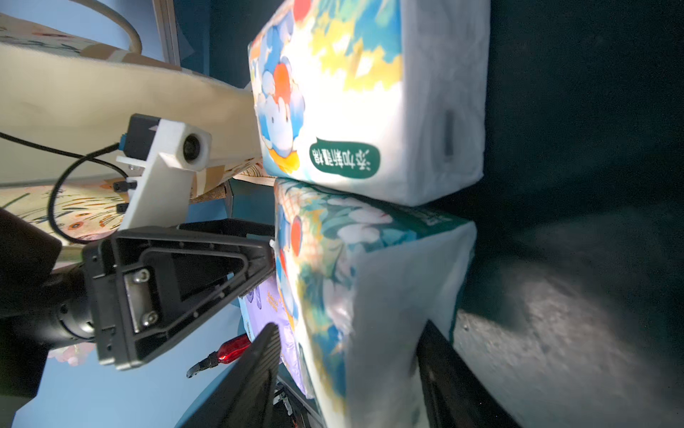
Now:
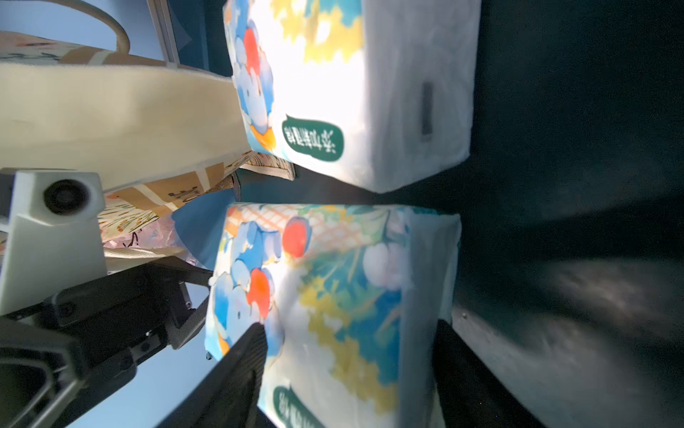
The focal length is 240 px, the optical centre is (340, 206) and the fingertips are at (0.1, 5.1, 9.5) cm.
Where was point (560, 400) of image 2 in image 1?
[555, 405]
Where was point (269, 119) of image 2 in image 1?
[294, 143]
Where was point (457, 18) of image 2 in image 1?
[472, 59]
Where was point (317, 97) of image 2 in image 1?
[352, 123]
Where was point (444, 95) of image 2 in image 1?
[462, 122]
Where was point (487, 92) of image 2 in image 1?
[496, 123]
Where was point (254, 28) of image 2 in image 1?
[287, 63]
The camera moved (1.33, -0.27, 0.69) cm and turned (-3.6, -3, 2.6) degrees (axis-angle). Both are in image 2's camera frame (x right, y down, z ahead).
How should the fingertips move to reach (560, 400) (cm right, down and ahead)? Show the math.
Match in image 1: (555, 405)
Lens distortion: small
Corrected for the turn = (555, 405) rotated by (3.6, 3, -2.6) degrees = (576, 380)
Parallax in y = 380 − 400 = -20 px
Pixels from centre = 380 − 206 = 174 px
Depth = (focal length × move down − pixels from centre × move ahead) / parallax = (240 × (-0.27) − 174 × 0.69) / (-20) = (-64.8 − 120.06) / (-20) = -184.86 / (-20) = 9.2 cm
Right of the camera ≈ 8.5 cm
Down from the camera ≈ 7.0 cm
Offset = (right, down, depth) − fingertips = (8.5, 7.0, 9.2) − (0.1, 5.1, 9.5) = (8.4, 1.9, -0.3) cm
Would closing now pinch that exact spot? no
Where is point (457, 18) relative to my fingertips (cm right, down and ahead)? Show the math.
Match in image 1: (472, 59)
Lens distortion: small
Corrected for the turn = (472, 59) rotated by (3.6, 3, -2.6) degrees = (487, 26)
Parallax in x = 487 − 457 = 30 px
Pixels from centre = 487 − 340 = 147 px
Depth = (focal length × move right − pixels from centre × move ahead) / parallax = (240 × 1.33 − 147 × 0.69) / 30 = (319.2 − 101.43) / 30 = 217.77 / 30 = 7.3 cm
Right of the camera ≈ 3.6 cm
Down from the camera ≈ -5.3 cm
Offset = (right, down, depth) − fingertips = (3.6, -5.3, 7.3) − (0.1, 5.1, 9.5) = (3.5, -10.4, -2.2) cm
Would closing now pinch that exact spot? no
